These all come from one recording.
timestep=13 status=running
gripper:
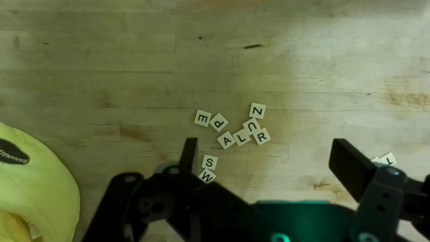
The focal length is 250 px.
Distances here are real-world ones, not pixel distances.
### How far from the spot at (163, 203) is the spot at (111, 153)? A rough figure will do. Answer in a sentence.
I'd say 252 mm.

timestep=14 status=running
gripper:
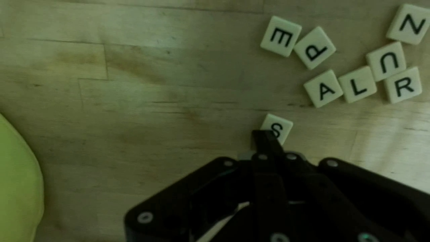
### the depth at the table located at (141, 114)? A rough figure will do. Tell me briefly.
175 mm or so.

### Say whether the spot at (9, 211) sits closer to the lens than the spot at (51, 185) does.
yes

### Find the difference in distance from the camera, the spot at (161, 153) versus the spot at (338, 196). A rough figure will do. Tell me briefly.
Close to 96 mm.

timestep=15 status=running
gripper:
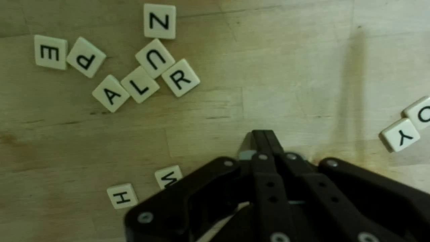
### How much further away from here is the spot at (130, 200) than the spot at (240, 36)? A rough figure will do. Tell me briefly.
37 mm more distance.

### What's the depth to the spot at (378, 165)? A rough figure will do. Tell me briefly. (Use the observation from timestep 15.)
Roughly 181 mm from the viewpoint.

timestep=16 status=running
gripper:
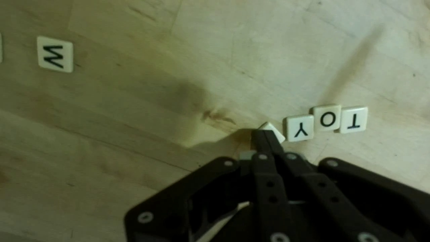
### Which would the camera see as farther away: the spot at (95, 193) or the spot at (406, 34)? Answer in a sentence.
The spot at (95, 193), it's more distant.

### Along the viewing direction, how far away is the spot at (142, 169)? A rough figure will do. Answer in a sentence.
Its depth is about 189 mm.

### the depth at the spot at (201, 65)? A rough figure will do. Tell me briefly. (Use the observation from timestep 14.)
Roughly 159 mm.

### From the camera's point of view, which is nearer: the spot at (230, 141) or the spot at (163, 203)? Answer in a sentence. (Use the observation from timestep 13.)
That would be the spot at (163, 203).

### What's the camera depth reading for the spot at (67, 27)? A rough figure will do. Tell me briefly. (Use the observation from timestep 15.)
153 mm from the camera.

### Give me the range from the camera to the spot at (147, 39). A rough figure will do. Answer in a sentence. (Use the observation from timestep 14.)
The depth is 155 mm.

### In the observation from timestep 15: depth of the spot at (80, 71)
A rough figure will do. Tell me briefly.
158 mm, roughly.

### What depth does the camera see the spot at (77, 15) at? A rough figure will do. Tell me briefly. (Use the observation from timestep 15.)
Around 151 mm.

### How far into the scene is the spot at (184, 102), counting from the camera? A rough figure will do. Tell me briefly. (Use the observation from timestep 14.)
Looks like 169 mm.

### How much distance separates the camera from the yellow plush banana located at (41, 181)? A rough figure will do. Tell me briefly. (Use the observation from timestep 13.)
Maybe 308 mm.

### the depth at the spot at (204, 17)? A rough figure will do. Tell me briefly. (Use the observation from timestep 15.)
Roughly 150 mm.

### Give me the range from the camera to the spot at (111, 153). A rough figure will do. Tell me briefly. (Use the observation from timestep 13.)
337 mm, roughly.

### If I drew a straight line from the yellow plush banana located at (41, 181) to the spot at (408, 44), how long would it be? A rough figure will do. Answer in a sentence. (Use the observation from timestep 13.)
They're about 493 mm apart.

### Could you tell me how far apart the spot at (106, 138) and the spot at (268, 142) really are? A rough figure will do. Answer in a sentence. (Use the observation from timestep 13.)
It's about 219 mm.

